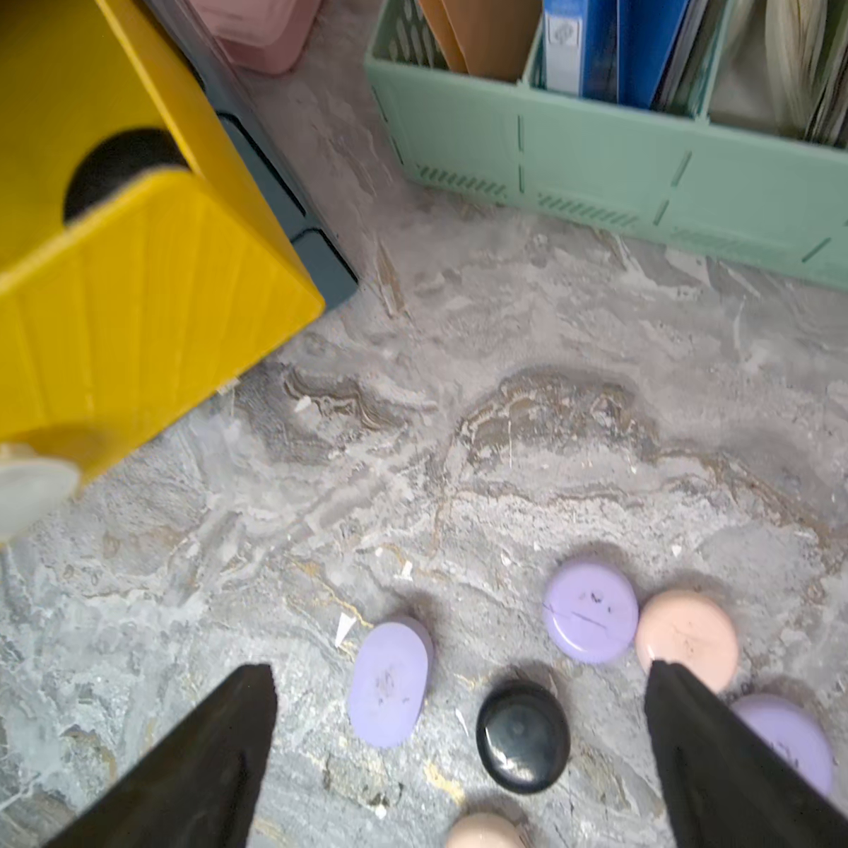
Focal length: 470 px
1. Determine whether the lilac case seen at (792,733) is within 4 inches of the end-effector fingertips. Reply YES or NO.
NO
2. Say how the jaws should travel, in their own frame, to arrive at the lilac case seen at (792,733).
right: 6.1 inches / down: 5.4 inches / forward: 3.0 inches
